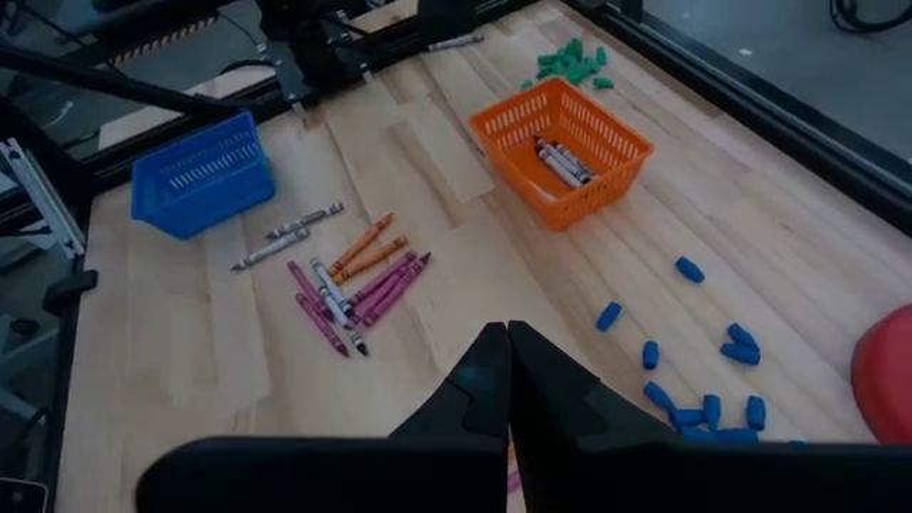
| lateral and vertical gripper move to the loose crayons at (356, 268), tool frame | left by 11 cm, down by 11 cm |
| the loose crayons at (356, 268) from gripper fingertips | 37 cm |
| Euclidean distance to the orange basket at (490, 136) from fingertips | 41 cm |
